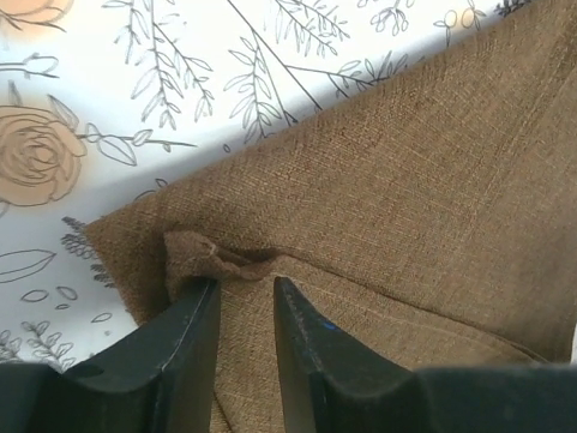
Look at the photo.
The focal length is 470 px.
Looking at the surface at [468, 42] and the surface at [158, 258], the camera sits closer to the surface at [158, 258].
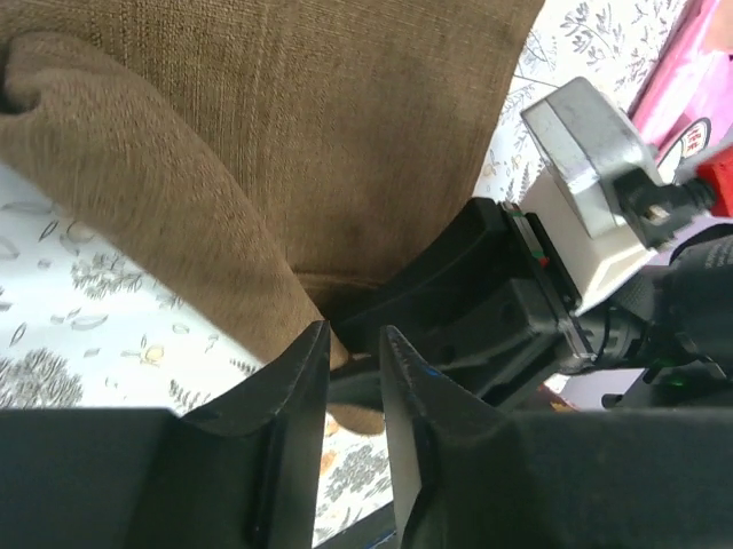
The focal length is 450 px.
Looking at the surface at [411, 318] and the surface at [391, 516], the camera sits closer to the surface at [391, 516].
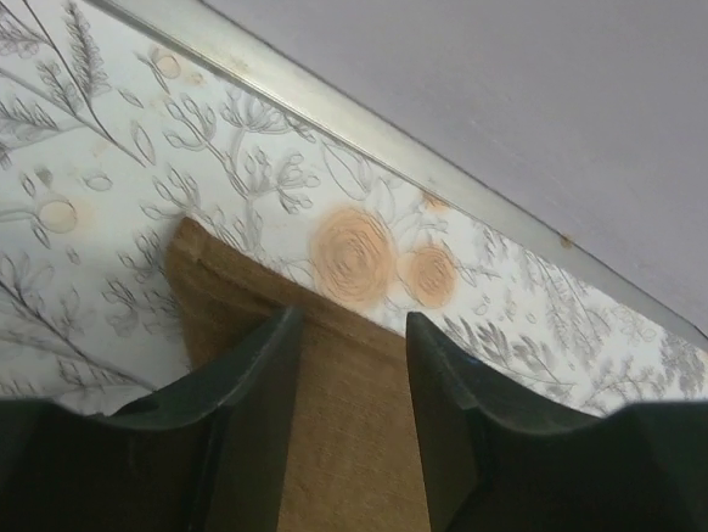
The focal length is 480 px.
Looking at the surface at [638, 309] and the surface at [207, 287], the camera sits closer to the surface at [207, 287].
